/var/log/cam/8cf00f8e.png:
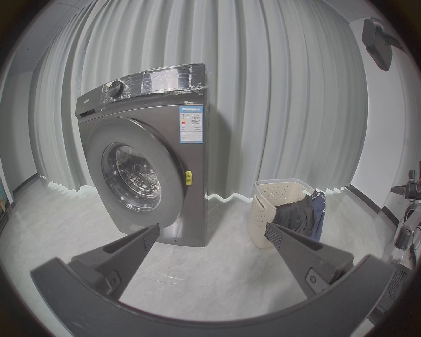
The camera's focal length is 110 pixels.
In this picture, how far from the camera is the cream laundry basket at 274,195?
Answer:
68.8 cm
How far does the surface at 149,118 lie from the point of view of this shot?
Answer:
30.6 cm
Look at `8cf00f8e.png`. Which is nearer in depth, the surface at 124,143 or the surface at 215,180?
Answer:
The surface at 124,143
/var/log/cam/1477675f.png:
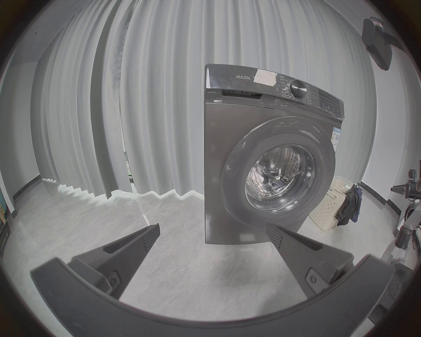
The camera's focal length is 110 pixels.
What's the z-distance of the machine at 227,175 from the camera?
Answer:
36.2 cm
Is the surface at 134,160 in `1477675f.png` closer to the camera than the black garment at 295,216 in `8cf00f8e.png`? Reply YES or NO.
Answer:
NO
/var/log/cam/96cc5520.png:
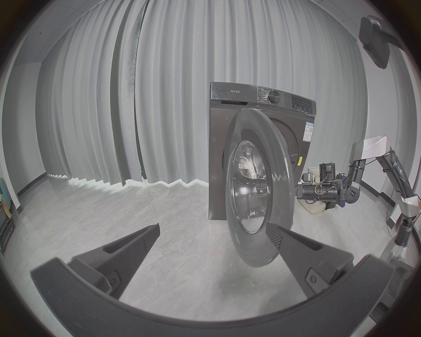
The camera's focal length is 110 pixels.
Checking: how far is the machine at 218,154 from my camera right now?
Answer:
56.4 cm
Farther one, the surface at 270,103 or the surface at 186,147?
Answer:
The surface at 186,147
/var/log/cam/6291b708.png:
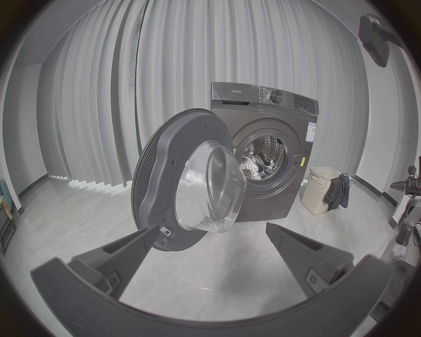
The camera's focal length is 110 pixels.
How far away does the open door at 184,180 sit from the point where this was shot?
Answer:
24.1 cm
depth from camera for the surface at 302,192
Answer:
103.8 cm
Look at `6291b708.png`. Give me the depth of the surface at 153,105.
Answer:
87.3 cm
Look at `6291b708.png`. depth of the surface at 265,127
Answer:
49.8 cm
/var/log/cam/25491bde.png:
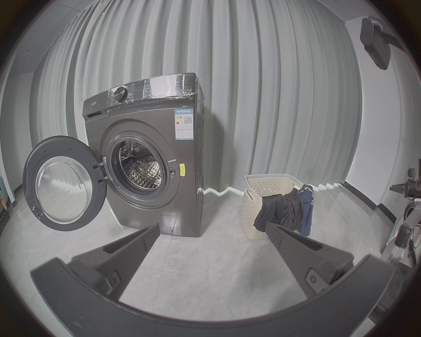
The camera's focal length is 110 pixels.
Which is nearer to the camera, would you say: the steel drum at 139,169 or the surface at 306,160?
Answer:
The steel drum at 139,169
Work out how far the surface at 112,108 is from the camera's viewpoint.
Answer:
34.1 cm
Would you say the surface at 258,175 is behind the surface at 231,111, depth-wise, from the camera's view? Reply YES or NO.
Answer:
NO
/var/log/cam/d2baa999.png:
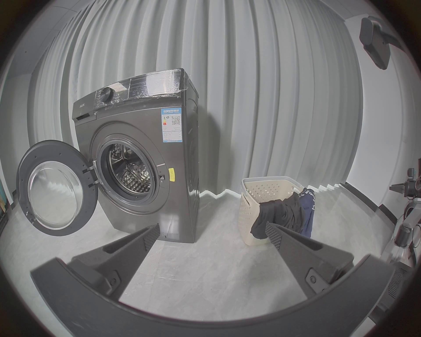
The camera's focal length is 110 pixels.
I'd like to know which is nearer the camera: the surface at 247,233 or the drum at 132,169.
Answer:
The surface at 247,233
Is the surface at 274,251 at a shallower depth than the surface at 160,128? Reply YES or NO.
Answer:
NO
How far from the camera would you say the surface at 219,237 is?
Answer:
65.5 cm
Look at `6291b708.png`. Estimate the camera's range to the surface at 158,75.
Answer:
75.8 cm
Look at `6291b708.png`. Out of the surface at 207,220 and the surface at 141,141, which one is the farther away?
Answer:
The surface at 141,141
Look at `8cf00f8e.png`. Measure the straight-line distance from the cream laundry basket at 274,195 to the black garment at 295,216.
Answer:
29.9 cm
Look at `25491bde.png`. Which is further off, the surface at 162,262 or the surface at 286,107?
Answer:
The surface at 286,107
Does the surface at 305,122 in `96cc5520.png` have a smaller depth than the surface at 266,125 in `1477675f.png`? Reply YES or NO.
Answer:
NO
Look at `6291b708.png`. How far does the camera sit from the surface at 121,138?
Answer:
91.8 cm
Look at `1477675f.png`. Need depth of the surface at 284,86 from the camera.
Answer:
26.2 cm
